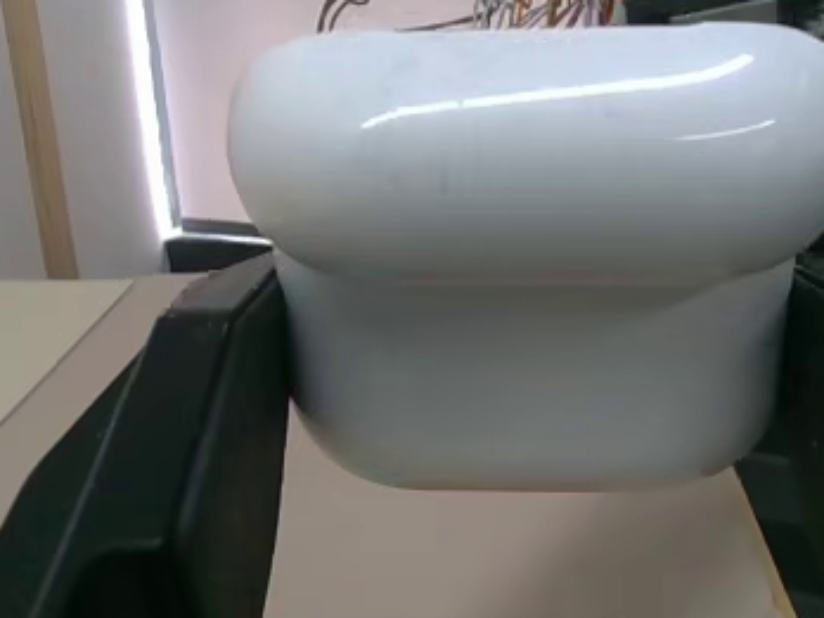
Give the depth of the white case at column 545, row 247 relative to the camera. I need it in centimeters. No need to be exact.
8cm
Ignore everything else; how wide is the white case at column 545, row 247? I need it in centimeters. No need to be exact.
5cm
